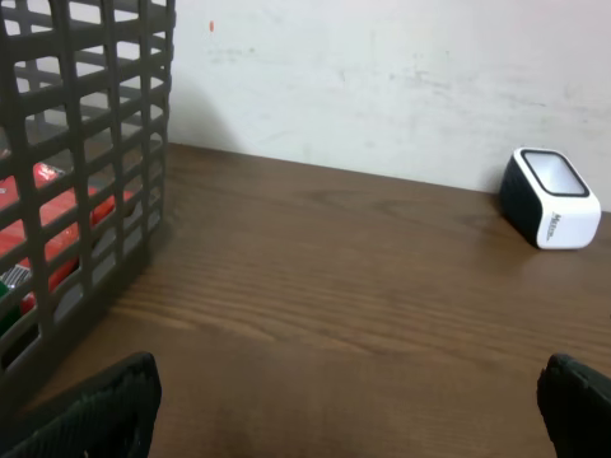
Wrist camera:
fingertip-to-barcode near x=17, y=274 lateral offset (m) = 0.166 left
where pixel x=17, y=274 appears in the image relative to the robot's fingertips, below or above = above
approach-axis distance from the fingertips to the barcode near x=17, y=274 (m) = 0.105
